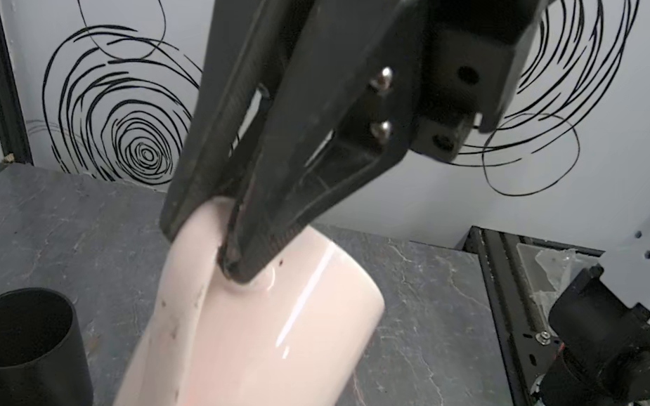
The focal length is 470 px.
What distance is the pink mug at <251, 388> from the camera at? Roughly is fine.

14cm

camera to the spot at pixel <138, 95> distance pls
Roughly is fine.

69cm

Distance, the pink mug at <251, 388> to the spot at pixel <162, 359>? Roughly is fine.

3cm

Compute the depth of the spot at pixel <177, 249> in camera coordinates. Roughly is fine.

12cm

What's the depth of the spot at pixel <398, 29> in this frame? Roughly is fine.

12cm

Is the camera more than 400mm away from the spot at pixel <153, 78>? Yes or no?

Yes

